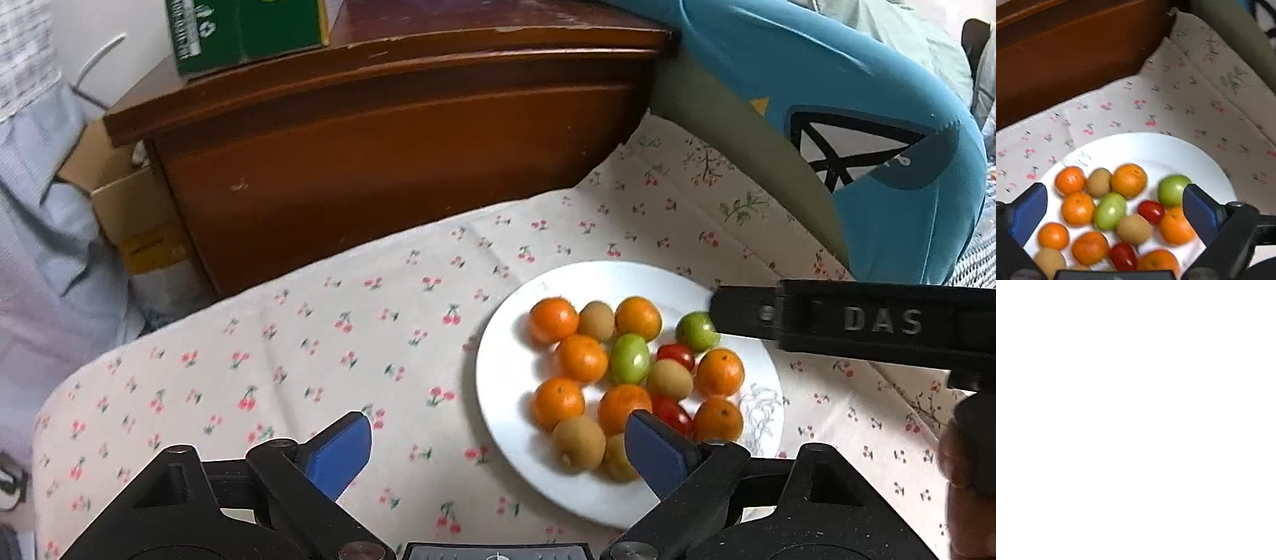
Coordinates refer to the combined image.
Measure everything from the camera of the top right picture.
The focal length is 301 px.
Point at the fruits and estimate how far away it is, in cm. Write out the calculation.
Pixel: (1110, 210)
Edge pixels: (1097, 205), (1122, 218)
Apparent size = √((1122 - 1097)² + (218 - 205)²) = 28 px
Physical size ≈ 2.5 cm
Depth = focal length · physical size / apparent size = 301 · 2.5 / 28 = 26.9 cm
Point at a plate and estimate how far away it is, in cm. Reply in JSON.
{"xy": [1214, 170], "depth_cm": 26.1}
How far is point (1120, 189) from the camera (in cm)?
26.3
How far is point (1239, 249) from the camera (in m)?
0.066
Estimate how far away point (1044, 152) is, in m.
0.362
